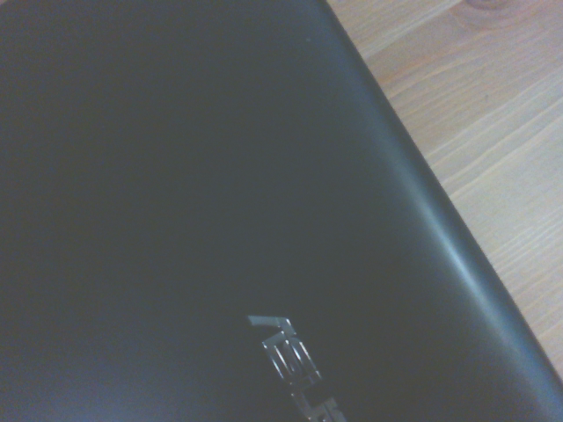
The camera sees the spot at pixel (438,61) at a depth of 227 millimeters.
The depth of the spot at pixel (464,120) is 224 millimeters.
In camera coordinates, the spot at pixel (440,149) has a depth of 222 millimeters.
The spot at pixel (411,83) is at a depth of 225 millimeters.
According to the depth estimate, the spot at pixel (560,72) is 227 millimeters from the camera.
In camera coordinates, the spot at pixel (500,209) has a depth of 219 millimeters.
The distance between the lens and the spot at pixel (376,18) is 229 millimeters.
